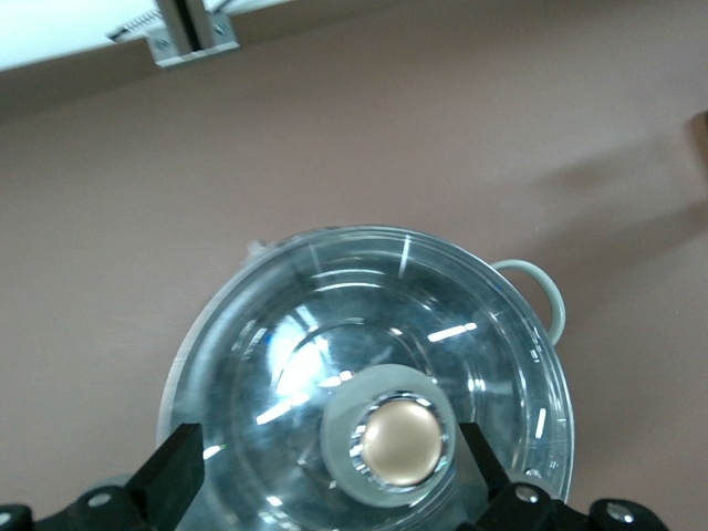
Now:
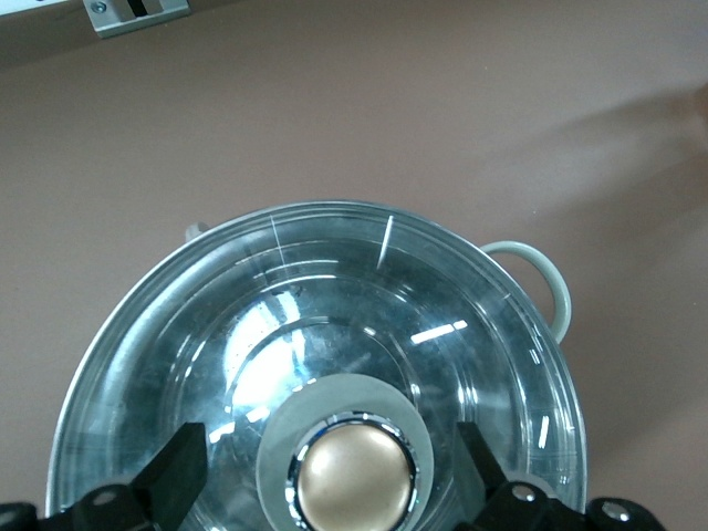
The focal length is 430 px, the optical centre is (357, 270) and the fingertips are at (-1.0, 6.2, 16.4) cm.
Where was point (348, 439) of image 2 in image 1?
[396, 411]
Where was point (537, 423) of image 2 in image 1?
[535, 415]
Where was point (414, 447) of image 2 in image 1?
[445, 417]
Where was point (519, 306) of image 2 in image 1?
[522, 313]
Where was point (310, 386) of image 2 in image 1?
[360, 373]
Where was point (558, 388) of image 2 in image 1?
[553, 382]
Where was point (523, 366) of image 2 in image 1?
[525, 363]
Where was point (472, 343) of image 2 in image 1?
[482, 342]
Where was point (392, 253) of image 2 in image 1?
[413, 265]
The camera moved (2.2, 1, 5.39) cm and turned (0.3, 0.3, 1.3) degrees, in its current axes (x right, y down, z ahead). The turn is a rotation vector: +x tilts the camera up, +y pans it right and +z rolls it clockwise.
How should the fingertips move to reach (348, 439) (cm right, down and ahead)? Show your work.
Same point in image 1: (396, 411)
Lens distortion: small
Corrected for the turn = (396, 411) rotated by (-0.3, -0.3, -1.3) degrees = (397, 413)
Shift in x = 397 - 348 = 49 px
Pixels from centre = 397 - 357 = 40 px
Depth = (focal length * move right - pixels from centre * move ahead) / shift = (430 * 2.2 - 40 * 5.39) / 49 = (946 - 215.6) / 49 = 730.4 / 49 = 14.9 cm
Right of the camera = (x - centre x) * depth / focal length = (348 - 357) * 14.9 / 430 = -0.3 cm
Down from the camera = (y - centre y) * depth / focal length = (439 - 270) * 14.9 / 430 = 5.9 cm
Offset = (right, down, depth) - fingertips = (-0.3, 5.9, 14.9) - (-1.0, 6.2, 16.4) = (0.7, -0.3, -1.5) cm
Would closing now pinch that exact spot? yes
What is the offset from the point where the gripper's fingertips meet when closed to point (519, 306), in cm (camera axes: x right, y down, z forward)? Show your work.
Same point in image 1: (522, 313)
Lens distortion: small
Corrected for the turn = (522, 313) rotated by (-0.3, -0.3, -1.3) degrees = (520, 311)
Shift in y = 311 - 306 = 5 px, too small to triangulate
Depth ~ 19.3 cm
Right of the camera = (x - centre x) * depth / focal length = (519 - 357) * 19.3 / 430 = 7.3 cm
Down from the camera = (y - centre y) * depth / focal length = (306 - 270) * 19.3 / 430 = 1.6 cm
Offset = (right, down, depth) - fingertips = (7.3, 1.6, 19.3) - (-1.0, 6.2, 16.4) = (8.3, -4.6, 2.9) cm
Would closing now pinch that exact spot? no
